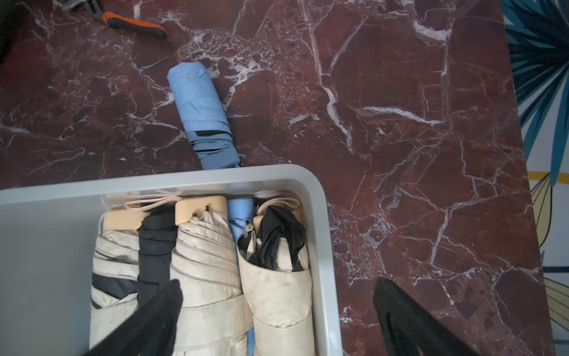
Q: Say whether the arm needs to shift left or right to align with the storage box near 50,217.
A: Left
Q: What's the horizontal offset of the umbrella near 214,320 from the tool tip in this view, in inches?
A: 2.3 inches left
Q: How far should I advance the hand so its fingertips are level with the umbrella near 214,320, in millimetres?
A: 41 millimetres
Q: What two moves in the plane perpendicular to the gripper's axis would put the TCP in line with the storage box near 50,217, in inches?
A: 8.2 inches left; 0.9 inches down
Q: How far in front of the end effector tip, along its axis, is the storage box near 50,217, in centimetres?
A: 8.1 centimetres
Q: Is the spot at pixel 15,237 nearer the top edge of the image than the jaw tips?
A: Yes
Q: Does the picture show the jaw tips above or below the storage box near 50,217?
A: Below
